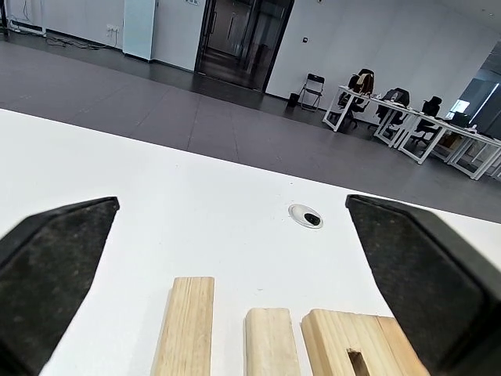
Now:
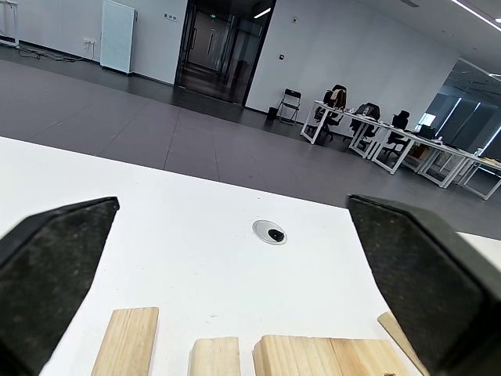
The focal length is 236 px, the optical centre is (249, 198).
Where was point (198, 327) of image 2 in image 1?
[248, 298]
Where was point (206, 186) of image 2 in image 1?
[240, 170]
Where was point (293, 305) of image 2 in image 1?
[334, 285]
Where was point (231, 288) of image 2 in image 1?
[274, 266]
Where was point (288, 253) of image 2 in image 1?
[327, 237]
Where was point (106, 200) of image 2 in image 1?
on the gripper
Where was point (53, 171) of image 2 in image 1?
[101, 152]
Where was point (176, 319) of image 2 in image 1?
[228, 290]
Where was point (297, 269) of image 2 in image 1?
[334, 251]
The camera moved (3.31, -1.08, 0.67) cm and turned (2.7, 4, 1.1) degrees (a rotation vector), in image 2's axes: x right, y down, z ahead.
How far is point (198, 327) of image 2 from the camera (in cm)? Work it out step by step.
In image 1: (248, 298)
Lens distortion: small
Without the rotation = (248, 298) rotated by (-2.7, -4, -1.1) degrees = (233, 312)
Shift in x = 233 - 198 = 35 px
Pixels from centre = 233 - 249 = -16 px
Depth = (focal length * move right - pixels from centre * move ahead) / shift = (236 * 3.31 - (-16) * 0.67) / 35 = (781.16 - (-10.72)) / 35 = 791.88 / 35 = 22.6 cm
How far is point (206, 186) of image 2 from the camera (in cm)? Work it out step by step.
In image 1: (240, 170)
Lens distortion: small
Without the rotation = (240, 170) rotated by (-2.7, -4, -1.1) degrees = (223, 181)
Shift in x = 223 - 206 = 17 px
Pixels from centre = 223 - 249 = -26 px
Depth = (focal length * move right - pixels from centre * move ahead) / shift = (236 * 3.31 - (-26) * 0.67) / 17 = (781.16 - (-17.42)) / 17 = 798.58 / 17 = 47.0 cm
